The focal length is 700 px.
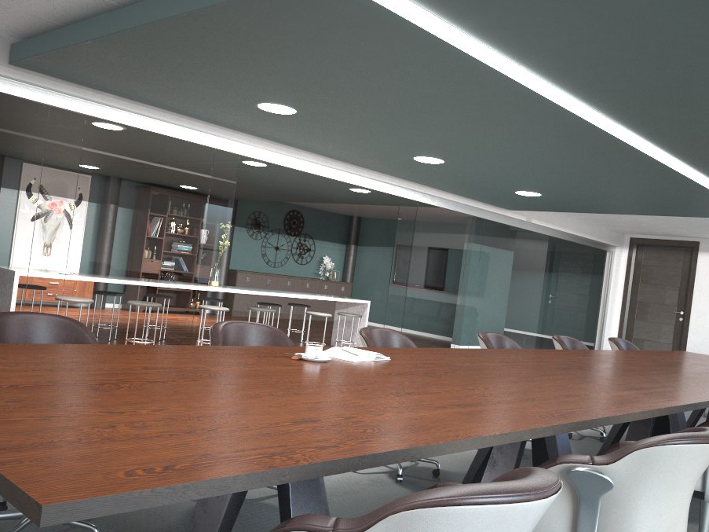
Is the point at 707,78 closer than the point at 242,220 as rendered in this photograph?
Yes

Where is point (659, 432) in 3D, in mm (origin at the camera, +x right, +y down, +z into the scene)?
(2019, 1100, 4546)

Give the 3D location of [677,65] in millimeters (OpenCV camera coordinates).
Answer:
(1271, -787, 2709)

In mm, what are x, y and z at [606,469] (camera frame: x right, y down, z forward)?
(668, 539, 1824)

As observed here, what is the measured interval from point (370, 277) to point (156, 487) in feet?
44.2

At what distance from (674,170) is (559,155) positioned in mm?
795

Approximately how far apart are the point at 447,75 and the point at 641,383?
176cm

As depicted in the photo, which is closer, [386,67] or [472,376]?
[472,376]

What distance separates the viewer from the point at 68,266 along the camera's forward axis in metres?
4.71

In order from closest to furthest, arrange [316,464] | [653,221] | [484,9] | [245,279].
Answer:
[316,464] → [484,9] → [653,221] → [245,279]

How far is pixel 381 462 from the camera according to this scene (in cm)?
144

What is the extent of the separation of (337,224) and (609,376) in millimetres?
11358

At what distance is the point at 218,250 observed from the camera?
18.2ft

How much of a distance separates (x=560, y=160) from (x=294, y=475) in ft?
13.5

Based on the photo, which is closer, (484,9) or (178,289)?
(484,9)

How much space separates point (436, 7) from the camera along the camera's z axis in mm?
2465

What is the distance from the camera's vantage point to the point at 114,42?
3.46 metres

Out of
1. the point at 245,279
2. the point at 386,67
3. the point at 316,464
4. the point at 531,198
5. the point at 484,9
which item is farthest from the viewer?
the point at 245,279

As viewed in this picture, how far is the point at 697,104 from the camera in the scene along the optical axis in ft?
10.4

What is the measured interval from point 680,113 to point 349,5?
1.80 metres

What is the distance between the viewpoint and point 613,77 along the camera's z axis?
9.70ft

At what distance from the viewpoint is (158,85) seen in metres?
4.24

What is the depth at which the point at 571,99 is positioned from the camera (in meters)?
3.32
